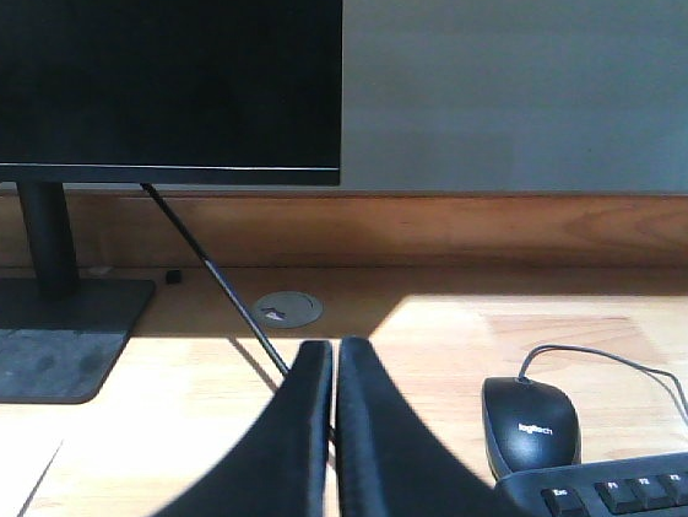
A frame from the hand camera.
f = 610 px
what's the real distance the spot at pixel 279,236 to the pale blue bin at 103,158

Not found

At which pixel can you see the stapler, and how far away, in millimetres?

No stapler in this image

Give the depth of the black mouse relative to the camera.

409 mm

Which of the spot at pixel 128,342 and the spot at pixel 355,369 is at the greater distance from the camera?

The spot at pixel 128,342

